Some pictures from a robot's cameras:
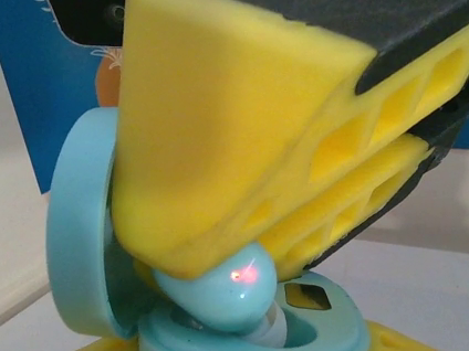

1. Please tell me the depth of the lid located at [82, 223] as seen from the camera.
roughly 2.2 inches
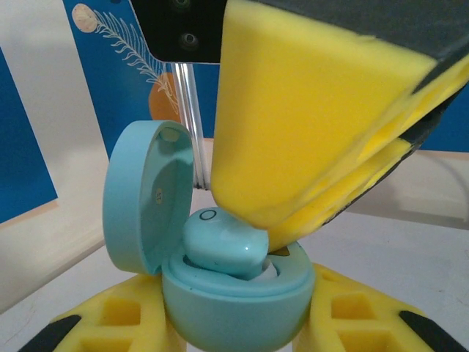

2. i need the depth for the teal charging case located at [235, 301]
roughly 2.2 inches
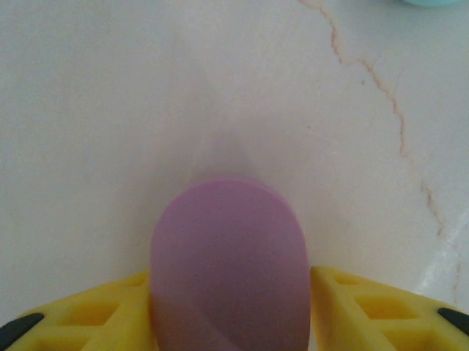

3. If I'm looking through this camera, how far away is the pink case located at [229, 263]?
roughly 2.6 inches
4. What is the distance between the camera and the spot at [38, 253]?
roughly 3.9 inches
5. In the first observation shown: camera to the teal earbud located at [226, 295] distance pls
roughly 2.3 inches
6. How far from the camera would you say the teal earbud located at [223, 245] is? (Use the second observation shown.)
roughly 2.6 inches
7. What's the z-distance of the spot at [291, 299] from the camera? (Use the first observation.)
roughly 3.2 inches
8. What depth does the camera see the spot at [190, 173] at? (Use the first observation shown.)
roughly 2.1 inches
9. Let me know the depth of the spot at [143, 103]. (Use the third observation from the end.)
roughly 2.2 inches
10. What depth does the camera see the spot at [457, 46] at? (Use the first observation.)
roughly 2.4 inches
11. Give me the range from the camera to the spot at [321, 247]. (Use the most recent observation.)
roughly 3.6 inches
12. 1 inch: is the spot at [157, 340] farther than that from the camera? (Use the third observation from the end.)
yes
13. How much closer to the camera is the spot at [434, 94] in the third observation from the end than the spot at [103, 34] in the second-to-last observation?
20.4 inches
